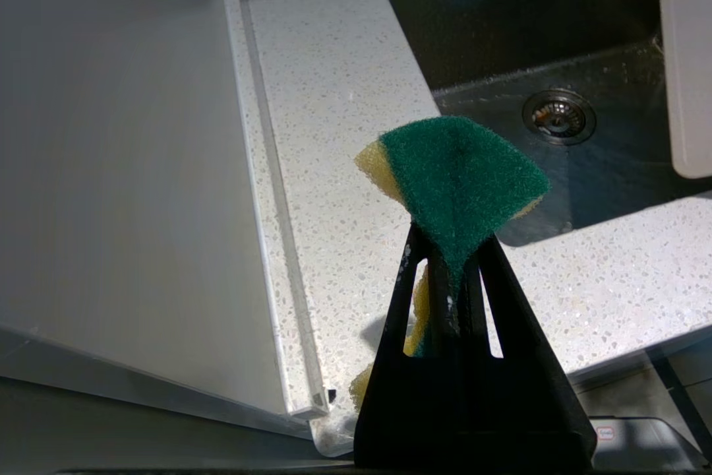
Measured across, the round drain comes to 118 millimeters.
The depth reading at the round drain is 691 millimeters.
